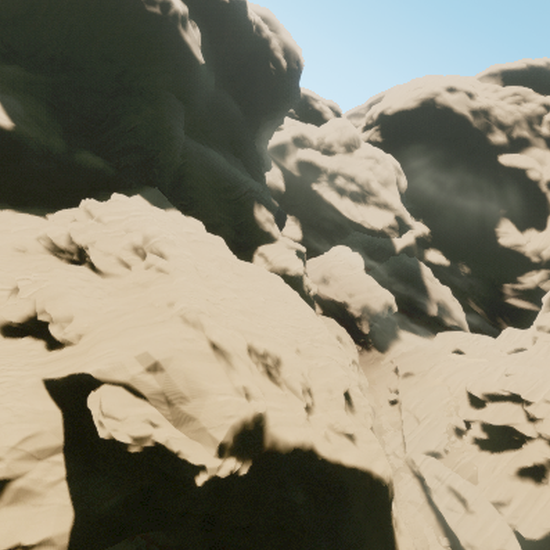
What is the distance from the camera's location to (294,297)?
139 ft

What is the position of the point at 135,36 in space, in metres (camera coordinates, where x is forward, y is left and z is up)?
(42.80, 13.32, 22.79)

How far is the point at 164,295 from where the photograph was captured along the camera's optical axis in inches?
992

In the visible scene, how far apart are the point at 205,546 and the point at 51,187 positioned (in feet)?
96.1

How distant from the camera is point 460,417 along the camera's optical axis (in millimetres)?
48718

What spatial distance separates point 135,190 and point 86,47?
13.8 metres

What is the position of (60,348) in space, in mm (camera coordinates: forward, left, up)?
(21204, 10077, -3457)

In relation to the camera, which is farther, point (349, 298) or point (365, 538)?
point (349, 298)

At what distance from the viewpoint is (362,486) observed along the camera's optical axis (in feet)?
93.0

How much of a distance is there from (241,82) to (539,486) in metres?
59.1

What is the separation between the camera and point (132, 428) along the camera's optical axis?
1768cm

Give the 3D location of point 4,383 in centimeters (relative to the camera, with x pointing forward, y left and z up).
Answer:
(1793, 1068, -428)

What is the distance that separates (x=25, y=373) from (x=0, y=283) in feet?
24.4

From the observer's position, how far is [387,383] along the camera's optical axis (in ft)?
189

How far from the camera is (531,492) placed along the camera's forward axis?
1527 inches

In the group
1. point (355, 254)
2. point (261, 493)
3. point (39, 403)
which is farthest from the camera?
point (355, 254)

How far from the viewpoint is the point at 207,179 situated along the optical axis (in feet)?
168

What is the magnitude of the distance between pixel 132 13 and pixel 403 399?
5012 centimetres

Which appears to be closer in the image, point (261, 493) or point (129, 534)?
point (129, 534)

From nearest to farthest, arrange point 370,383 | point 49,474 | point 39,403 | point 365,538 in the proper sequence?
point 49,474, point 39,403, point 365,538, point 370,383

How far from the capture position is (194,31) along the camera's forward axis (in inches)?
1968

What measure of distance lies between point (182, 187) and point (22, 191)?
16492mm

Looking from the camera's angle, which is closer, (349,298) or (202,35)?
(202,35)
